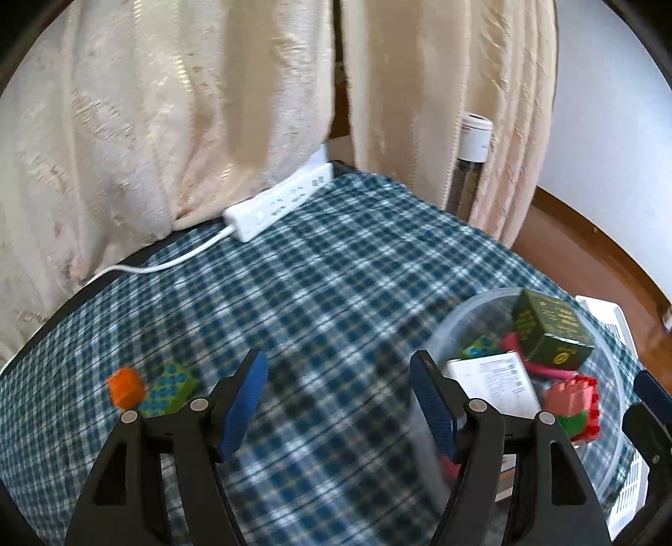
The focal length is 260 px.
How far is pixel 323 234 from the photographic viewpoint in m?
0.321

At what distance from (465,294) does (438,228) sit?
111 mm

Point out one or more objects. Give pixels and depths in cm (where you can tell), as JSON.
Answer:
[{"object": "dark green box", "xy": [552, 332], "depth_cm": 13.7}, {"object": "orange block", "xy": [126, 387], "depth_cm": 16.6}, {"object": "clear bowl", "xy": [475, 311]}, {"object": "white carton", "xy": [494, 378], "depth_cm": 14.3}, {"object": "bench", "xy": [336, 269], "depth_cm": 27.7}, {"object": "white power strip", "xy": [279, 202], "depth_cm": 33.7}]

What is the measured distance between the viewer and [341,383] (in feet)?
0.631

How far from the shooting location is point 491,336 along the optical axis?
201mm

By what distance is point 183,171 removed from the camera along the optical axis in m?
0.289

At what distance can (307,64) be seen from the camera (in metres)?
0.208

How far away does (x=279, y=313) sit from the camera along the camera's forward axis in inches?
9.52

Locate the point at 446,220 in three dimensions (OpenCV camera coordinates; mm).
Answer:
(153, -89, 331)

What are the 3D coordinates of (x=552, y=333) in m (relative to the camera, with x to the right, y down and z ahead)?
(0.157, 0.036, 0.137)

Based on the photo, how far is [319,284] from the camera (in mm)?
264

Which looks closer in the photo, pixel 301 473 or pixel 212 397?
pixel 212 397

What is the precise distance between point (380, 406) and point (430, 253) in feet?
0.609

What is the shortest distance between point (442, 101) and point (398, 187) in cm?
18.8

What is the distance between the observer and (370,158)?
48.4 centimetres

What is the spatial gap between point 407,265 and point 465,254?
0.264 feet

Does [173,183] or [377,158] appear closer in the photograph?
[173,183]

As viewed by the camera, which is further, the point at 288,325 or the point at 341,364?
the point at 288,325
